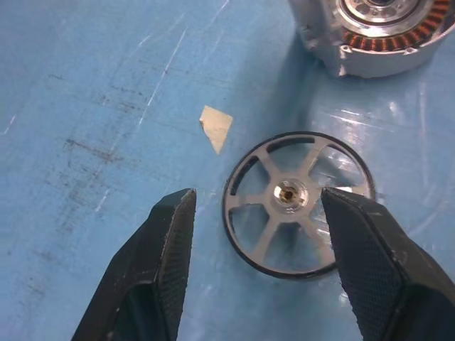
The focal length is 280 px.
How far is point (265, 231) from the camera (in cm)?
16.6
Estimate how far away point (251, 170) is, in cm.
18.7
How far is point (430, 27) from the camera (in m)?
0.156
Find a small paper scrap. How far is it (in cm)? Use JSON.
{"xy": [215, 127], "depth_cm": 20.1}
